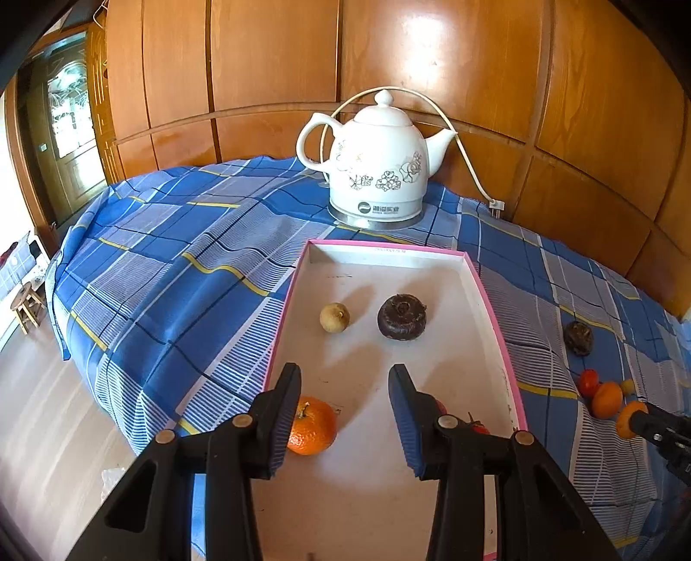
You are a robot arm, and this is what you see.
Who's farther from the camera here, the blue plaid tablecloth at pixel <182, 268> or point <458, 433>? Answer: The blue plaid tablecloth at pixel <182, 268>.
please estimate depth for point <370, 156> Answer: 30.4 centimeters.
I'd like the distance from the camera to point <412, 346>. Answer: 23.0 centimeters.
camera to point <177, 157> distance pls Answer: 67.8 centimeters.
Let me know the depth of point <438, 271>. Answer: 29.9 centimeters.
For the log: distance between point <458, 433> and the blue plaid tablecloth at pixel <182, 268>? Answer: 32.6 centimeters.
